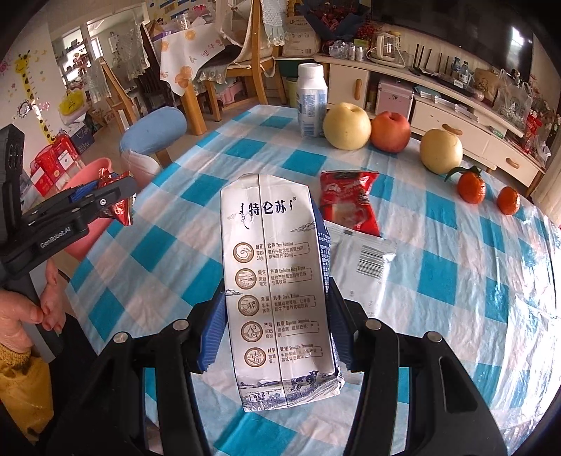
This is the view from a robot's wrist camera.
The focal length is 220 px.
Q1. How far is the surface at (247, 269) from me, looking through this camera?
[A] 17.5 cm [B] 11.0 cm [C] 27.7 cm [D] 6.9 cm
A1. B

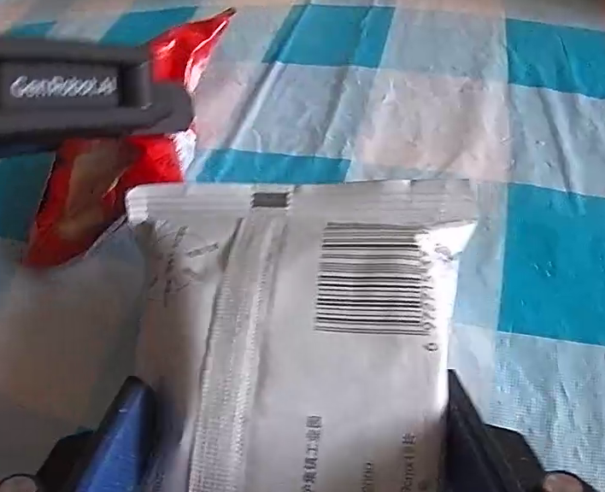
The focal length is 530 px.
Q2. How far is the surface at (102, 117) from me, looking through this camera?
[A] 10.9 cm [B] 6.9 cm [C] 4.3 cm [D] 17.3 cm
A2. A

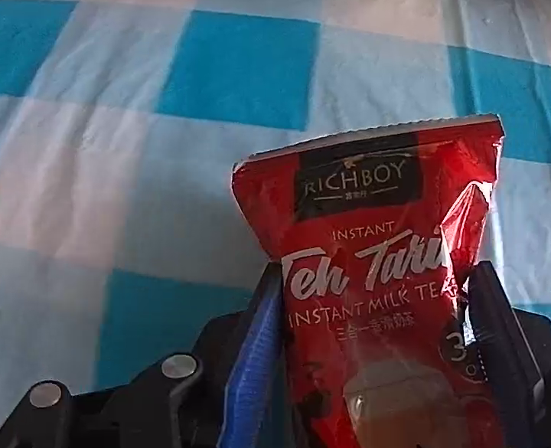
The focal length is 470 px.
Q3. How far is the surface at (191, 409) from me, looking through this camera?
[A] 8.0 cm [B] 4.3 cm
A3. A

